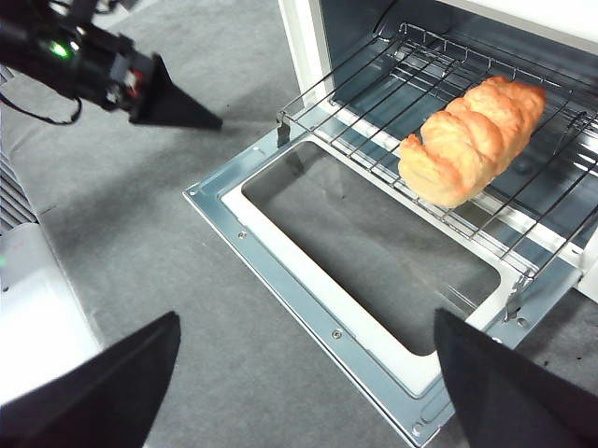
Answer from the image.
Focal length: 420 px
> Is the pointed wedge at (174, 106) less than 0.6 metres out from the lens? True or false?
True.
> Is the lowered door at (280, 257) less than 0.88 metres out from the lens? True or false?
True.
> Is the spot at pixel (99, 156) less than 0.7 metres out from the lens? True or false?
True.
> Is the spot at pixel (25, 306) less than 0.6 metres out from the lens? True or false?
True.
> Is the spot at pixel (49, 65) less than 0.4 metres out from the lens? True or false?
True.
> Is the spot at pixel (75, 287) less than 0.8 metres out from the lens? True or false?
True.
